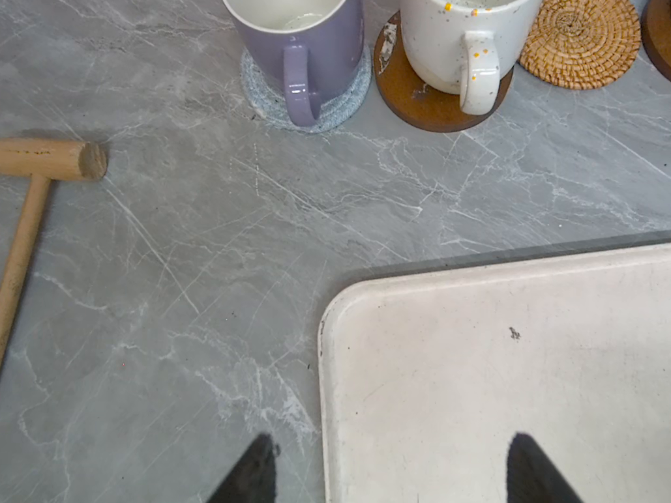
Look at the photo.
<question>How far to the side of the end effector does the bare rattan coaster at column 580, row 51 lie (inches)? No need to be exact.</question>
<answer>right 6 in</answer>
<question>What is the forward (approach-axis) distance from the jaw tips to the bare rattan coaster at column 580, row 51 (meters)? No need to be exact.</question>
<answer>0.30 m</answer>
